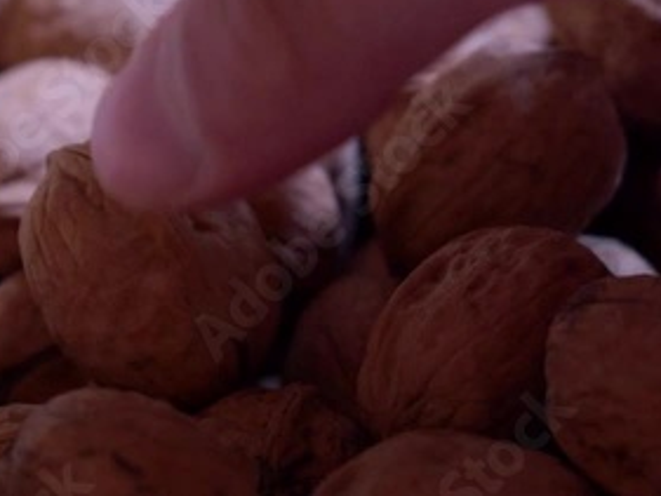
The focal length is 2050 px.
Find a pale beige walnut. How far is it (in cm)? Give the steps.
Position in the image: (452, 468)
Edges: (328, 478), (591, 485)
Apparent span = sqrt((591 - 328)^2 + (485 - 478)^2) = 263 px
Physical span: about 3.1 cm
Depth = focal length * physical span / apparent span = 2050 * 3.1 / 263 = 24.2 cm
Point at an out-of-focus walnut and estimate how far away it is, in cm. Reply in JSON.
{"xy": [8, 156], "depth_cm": 33.9}
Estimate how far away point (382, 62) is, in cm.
22.2
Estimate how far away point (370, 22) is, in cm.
22.0
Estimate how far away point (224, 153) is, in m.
0.224
